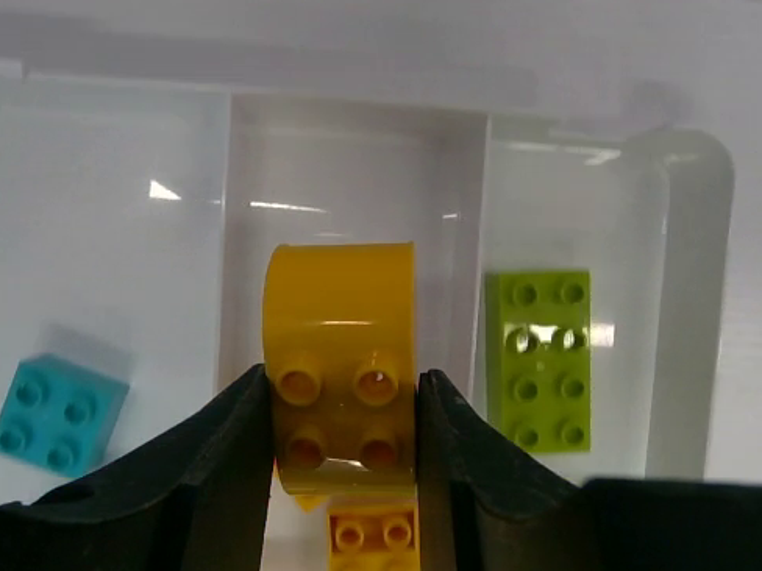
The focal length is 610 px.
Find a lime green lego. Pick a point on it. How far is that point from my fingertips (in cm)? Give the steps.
Where the fingertips would meet: at (341, 381), depth ≈ 14.9 cm
Lime green lego: at (537, 309), depth ≈ 20.2 cm
Forward = object depth − fingertip depth = 20.2 − 14.9 = 5.3 cm
Right of the fingertips ≈ 6.3 cm
Down from the fingertips ≈ -1.8 cm
Distance = √(forward² + right² + down²) = √(5.3² + 6.3² + (-1.8)²) = 8.4 cm
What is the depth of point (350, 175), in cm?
21.6
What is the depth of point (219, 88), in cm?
21.0
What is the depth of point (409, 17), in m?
0.210
